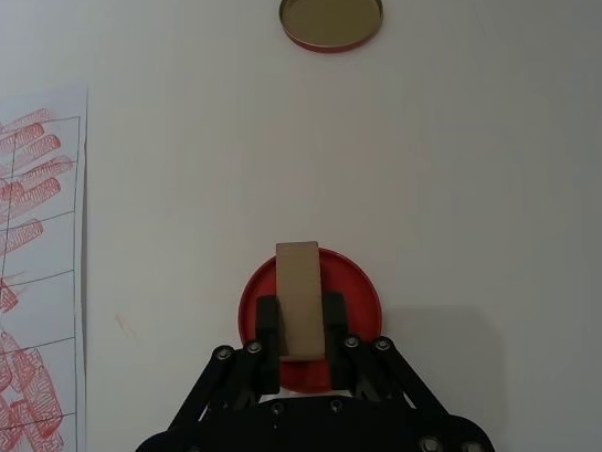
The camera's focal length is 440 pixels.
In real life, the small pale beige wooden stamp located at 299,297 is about 1.7 in long.
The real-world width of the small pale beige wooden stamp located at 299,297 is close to 0.6 in.
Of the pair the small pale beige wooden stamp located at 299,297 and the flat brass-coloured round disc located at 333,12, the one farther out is the flat brass-coloured round disc.
